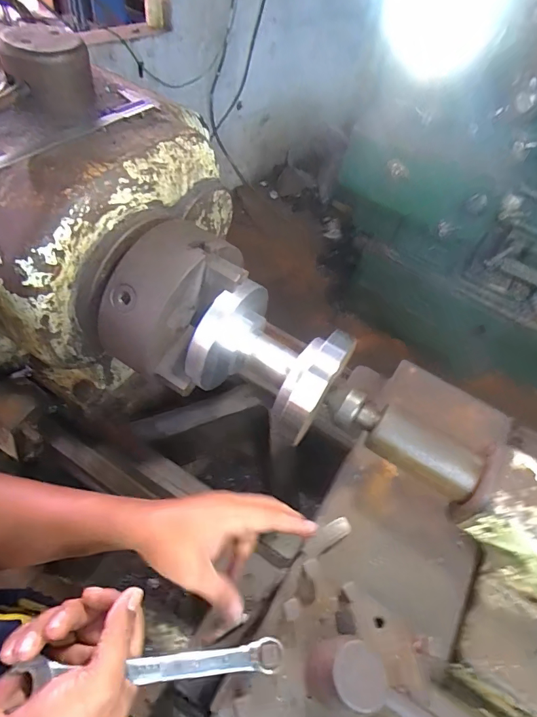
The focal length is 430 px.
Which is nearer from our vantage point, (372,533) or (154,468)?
(372,533)

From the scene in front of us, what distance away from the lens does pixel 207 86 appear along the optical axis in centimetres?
229.8

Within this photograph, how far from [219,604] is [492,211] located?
168.6 cm

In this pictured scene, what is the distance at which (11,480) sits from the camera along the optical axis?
0.45m

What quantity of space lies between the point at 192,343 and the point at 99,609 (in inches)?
13.42

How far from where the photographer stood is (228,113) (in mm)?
2557

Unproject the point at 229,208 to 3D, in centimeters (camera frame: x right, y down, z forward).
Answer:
(-7.3, -28.0, 79.4)

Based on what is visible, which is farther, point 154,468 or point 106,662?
point 154,468

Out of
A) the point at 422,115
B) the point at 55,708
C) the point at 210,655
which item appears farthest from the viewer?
the point at 422,115

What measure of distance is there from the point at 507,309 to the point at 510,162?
625 millimetres

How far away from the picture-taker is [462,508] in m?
0.52

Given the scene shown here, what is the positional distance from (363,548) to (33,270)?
57.4cm

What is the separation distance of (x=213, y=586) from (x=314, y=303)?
6.158ft

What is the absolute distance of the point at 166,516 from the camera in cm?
38.2

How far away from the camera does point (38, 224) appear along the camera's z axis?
50.4cm

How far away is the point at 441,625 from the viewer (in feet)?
1.86

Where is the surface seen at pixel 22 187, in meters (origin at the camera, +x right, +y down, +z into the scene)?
(-0.306, -0.212, 0.530)

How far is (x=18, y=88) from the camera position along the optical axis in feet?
1.98

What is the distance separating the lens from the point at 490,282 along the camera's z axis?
180.7 centimetres

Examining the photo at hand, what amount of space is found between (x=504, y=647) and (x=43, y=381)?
32.39 inches

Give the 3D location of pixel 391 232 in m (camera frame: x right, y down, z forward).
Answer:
(0.539, -0.551, 1.858)

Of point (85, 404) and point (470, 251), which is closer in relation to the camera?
point (85, 404)

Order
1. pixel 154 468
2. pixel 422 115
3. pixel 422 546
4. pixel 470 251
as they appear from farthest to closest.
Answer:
pixel 470 251 > pixel 422 115 > pixel 154 468 > pixel 422 546
